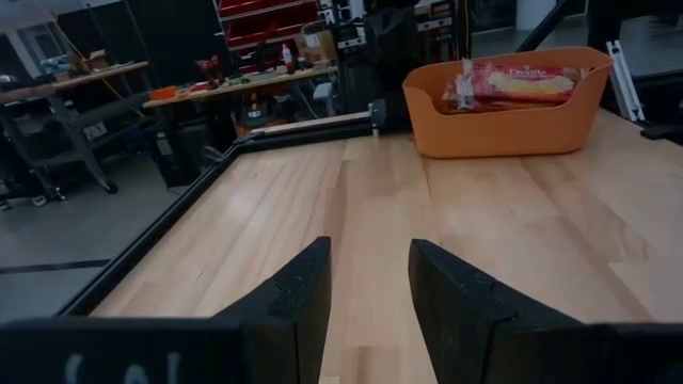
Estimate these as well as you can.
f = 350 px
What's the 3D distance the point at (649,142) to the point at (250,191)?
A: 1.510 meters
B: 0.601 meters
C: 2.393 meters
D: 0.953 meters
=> B
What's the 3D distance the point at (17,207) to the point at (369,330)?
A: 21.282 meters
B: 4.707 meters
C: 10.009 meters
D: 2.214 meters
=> B
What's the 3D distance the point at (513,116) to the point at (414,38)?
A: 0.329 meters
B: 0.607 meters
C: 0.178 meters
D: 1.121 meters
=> C
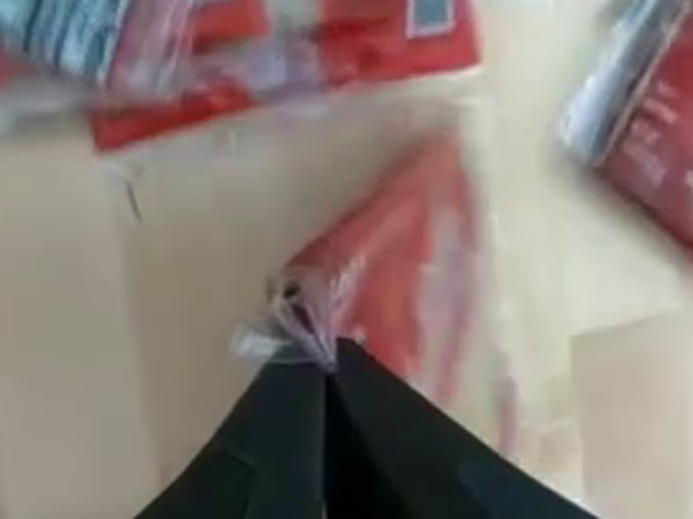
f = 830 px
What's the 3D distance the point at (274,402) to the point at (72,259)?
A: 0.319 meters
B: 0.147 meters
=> B
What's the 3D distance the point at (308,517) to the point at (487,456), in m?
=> 0.019 meters
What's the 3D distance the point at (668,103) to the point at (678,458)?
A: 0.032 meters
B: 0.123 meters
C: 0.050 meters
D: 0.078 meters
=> B
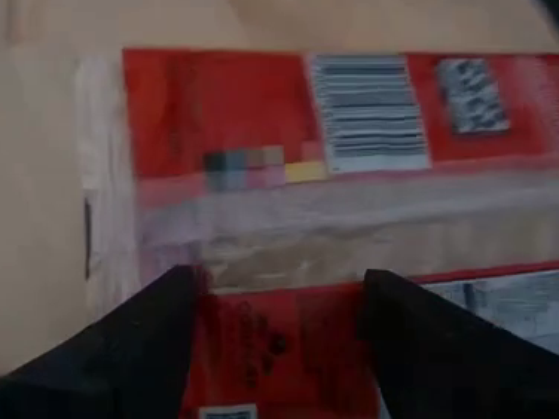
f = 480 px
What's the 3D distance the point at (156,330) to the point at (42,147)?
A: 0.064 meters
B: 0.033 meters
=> A
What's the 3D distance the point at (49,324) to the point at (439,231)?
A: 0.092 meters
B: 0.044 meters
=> A
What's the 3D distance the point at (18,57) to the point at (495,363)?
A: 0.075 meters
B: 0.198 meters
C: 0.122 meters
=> C
